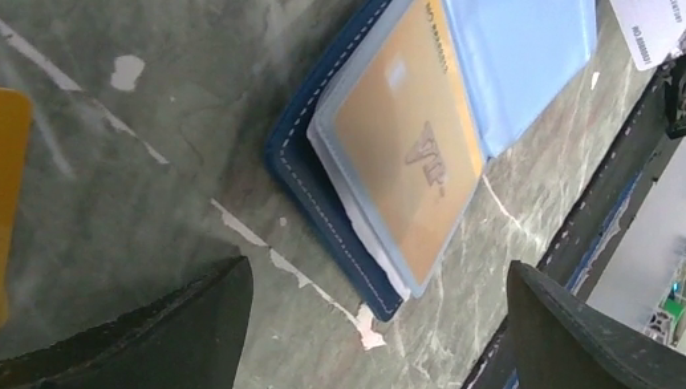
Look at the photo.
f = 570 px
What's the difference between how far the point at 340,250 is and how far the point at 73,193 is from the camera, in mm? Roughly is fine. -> 43 millimetres.
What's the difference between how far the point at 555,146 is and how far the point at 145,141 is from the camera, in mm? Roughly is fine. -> 157 millimetres.
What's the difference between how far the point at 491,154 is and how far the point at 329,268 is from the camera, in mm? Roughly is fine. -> 34 millimetres.
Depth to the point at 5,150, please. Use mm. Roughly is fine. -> 104 millimetres.
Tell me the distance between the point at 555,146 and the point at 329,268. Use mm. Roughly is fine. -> 154 millimetres.
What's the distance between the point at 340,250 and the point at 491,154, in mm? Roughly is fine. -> 89 millimetres.
